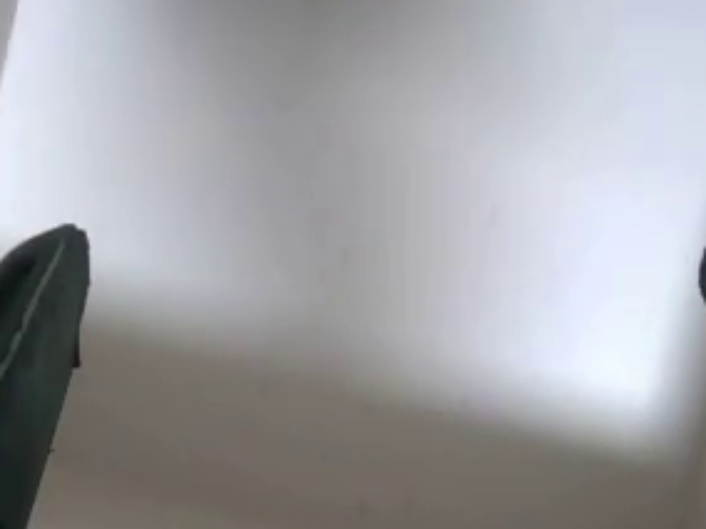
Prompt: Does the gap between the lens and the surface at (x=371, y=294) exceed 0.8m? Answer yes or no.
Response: No

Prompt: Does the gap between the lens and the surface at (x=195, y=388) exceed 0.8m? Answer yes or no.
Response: No

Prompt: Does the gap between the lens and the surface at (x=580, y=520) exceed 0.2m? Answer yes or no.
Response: Yes

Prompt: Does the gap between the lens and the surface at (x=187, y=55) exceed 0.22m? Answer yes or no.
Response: Yes

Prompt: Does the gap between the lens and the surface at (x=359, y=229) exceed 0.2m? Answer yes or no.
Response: Yes

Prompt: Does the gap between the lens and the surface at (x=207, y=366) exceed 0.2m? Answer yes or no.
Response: Yes

